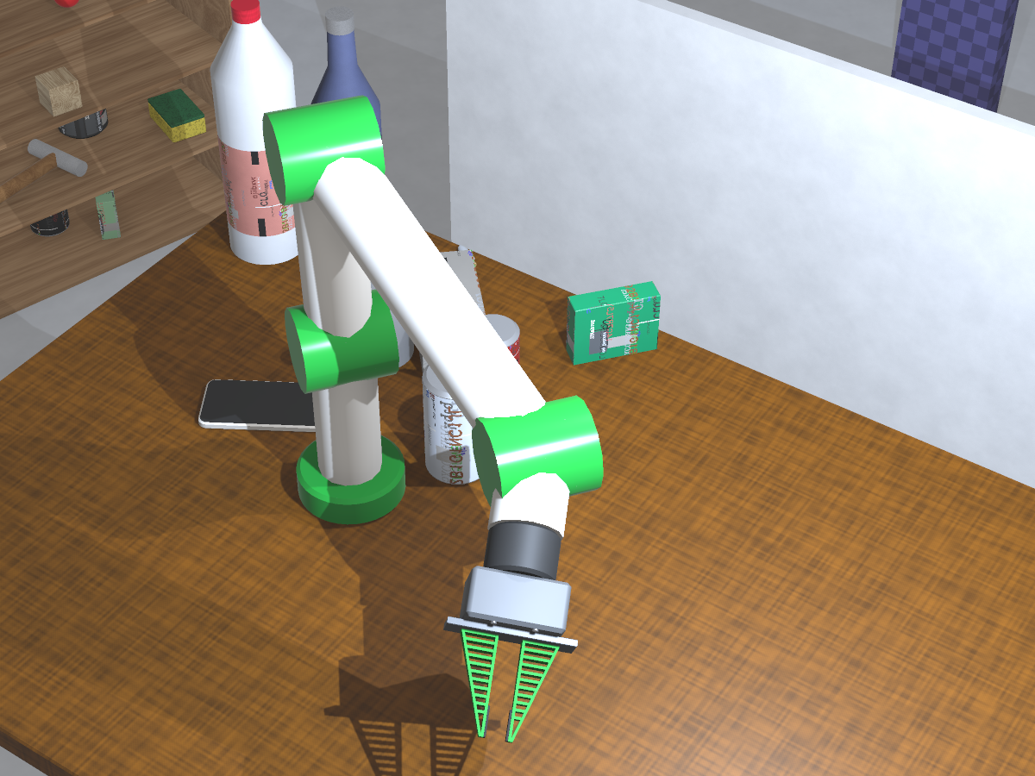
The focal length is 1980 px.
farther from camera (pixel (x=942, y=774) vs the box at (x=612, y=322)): The box at (x=612, y=322)
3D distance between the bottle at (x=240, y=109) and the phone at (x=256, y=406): 32cm
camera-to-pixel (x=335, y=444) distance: 189cm
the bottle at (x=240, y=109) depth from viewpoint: 210cm
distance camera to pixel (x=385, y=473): 193cm
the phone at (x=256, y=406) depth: 205cm
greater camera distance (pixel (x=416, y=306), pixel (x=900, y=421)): Pixel (x=900, y=421)
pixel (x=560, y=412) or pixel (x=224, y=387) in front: Pixel (x=560, y=412)
